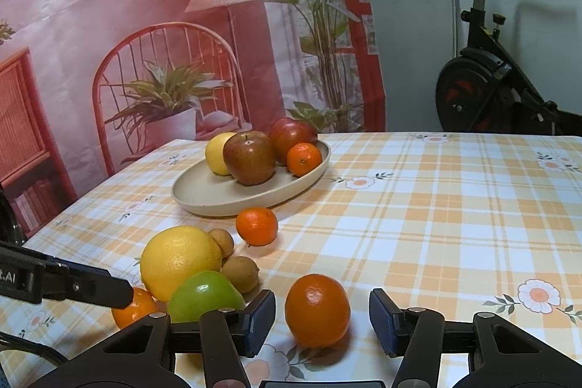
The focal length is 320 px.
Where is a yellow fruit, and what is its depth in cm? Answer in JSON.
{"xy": [181, 251], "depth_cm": 19.3}
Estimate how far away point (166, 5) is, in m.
0.579
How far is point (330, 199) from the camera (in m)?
0.315
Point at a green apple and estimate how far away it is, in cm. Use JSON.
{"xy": [206, 291], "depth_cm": 14.3}
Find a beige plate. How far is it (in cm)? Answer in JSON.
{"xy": [202, 192], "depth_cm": 37.9}
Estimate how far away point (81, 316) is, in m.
0.214
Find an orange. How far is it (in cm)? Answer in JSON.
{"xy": [316, 302], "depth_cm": 13.2}
